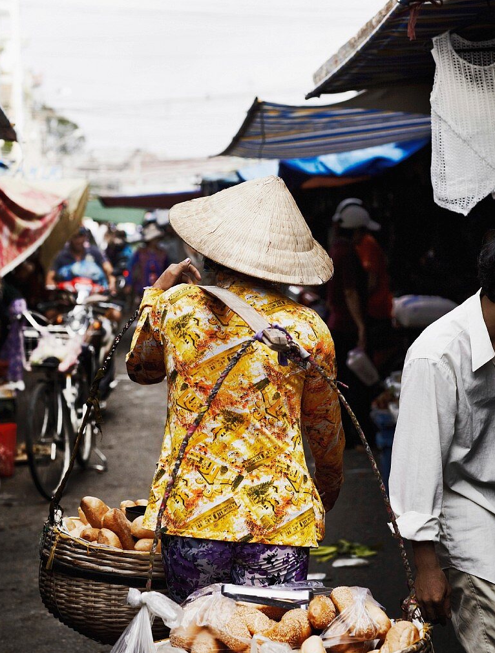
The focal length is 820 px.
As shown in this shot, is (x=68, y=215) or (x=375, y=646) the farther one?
(x=68, y=215)

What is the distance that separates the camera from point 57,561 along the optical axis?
2541 millimetres

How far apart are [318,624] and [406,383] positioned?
28.0 inches

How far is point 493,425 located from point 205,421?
2.81 feet

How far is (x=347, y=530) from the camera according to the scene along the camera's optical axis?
5855 millimetres

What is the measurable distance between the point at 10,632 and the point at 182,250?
17.9m

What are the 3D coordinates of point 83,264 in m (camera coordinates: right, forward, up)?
(-2.18, 10.85, 0.82)

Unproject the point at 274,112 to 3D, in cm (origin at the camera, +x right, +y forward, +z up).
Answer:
(21, 652, 170)

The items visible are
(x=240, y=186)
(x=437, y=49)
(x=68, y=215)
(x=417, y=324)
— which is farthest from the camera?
(x=68, y=215)

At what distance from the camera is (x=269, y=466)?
7.54ft

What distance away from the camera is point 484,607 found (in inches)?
91.5

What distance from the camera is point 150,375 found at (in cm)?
269

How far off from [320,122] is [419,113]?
185cm

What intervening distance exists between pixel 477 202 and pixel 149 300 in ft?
4.93

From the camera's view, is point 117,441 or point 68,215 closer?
point 117,441

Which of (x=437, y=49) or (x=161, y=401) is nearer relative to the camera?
(x=437, y=49)

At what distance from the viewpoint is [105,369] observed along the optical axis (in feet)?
8.73

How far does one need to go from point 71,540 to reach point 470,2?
8.48 feet

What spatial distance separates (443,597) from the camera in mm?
2241

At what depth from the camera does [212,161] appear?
970 inches

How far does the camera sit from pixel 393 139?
743 cm

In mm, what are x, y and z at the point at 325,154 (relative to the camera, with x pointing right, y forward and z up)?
(775, 8192, 1714)

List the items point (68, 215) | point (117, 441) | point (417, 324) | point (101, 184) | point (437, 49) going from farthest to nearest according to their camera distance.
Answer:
point (101, 184)
point (68, 215)
point (117, 441)
point (417, 324)
point (437, 49)
